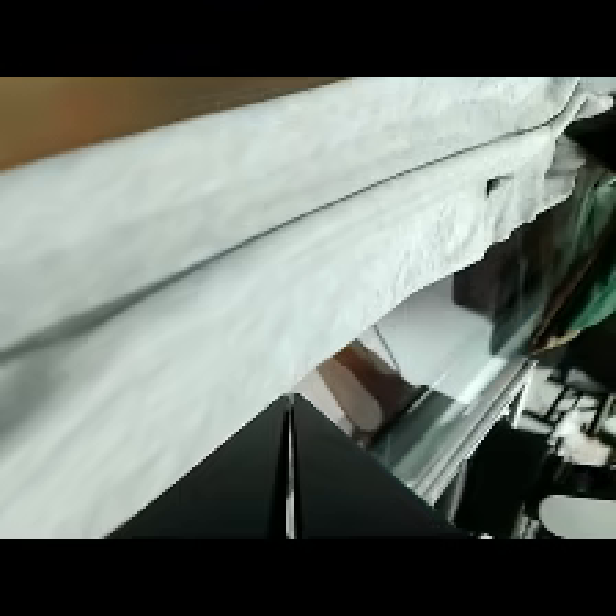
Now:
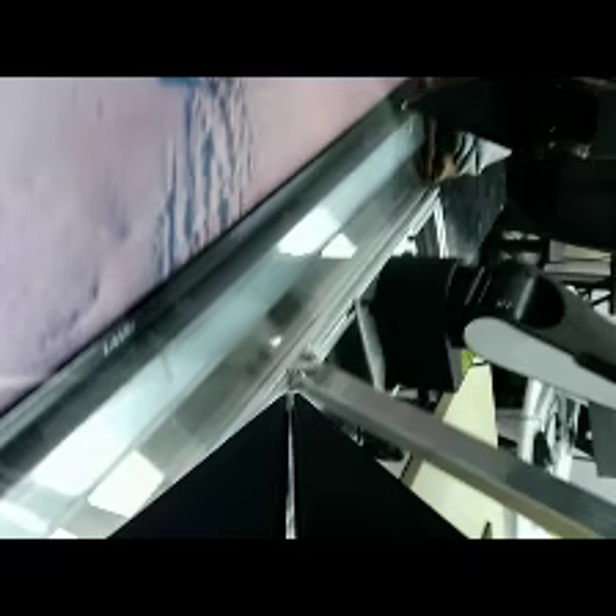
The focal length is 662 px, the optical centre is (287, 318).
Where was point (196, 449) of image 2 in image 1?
hidden
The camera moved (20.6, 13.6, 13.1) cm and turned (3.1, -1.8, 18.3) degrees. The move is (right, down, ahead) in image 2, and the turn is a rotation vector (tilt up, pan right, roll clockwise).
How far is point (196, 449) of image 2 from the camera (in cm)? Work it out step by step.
In image 1: hidden, so can't triangulate
Depth by eye ≈ 48.0 cm
